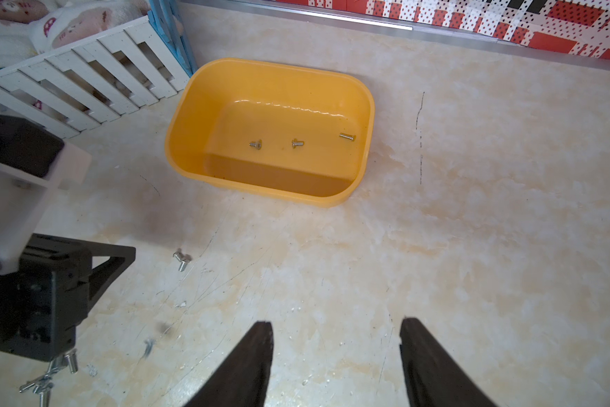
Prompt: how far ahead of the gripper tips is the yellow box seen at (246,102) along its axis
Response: 13 in.

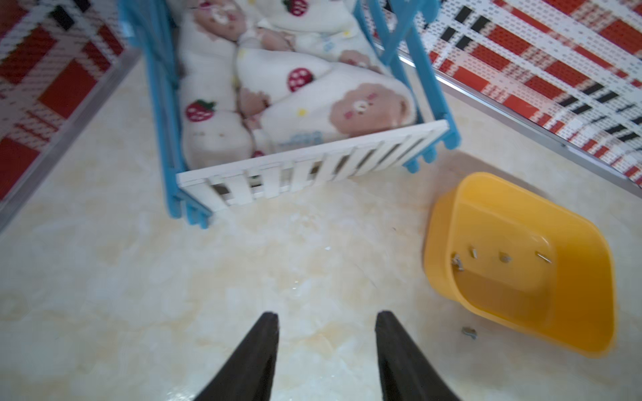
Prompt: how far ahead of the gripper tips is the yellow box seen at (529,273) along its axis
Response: 8 in.

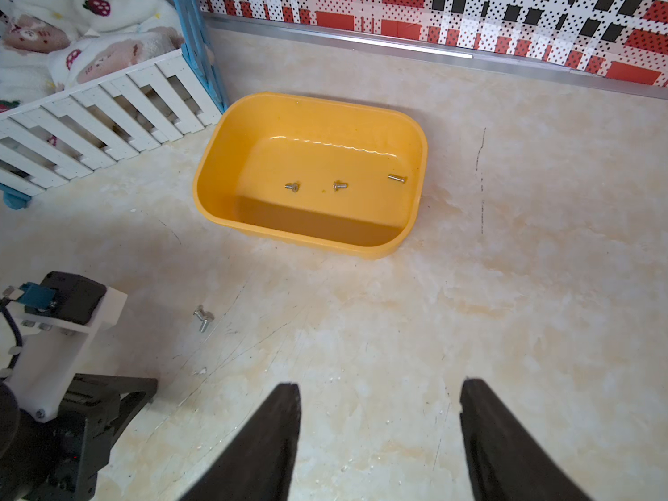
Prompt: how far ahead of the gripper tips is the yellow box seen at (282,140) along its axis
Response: 14 in.

